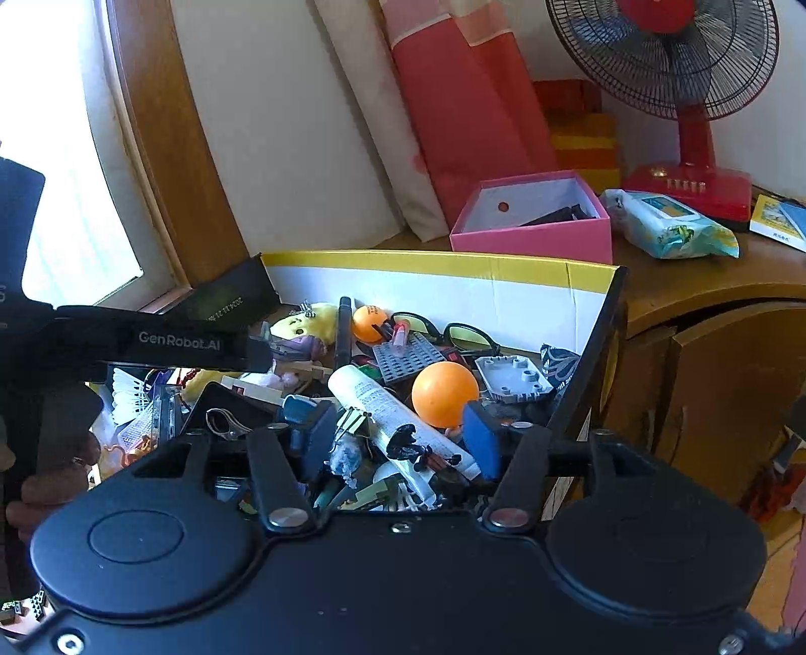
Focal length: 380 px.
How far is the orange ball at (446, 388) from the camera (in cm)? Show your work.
True span: about 4.0 cm
Edges: (424, 421), (462, 365)
Span in the image = sqrt((462 - 424)^2 + (421 - 365)^2) = 68 px
Distance from the camera = focal length * true span / span in the image = 380 * 4.0 / 68 = 22.4 cm
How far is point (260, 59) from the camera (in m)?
0.50
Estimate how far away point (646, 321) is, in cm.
33.4
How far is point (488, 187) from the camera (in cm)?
57.9
